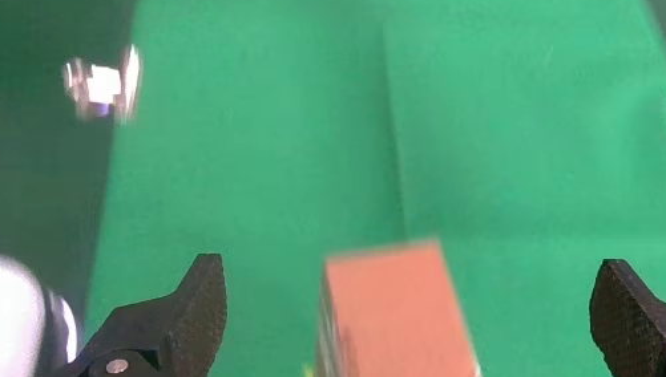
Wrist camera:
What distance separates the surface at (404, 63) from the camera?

0.653 m.

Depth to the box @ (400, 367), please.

0.216 m.

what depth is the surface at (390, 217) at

0.553 m.

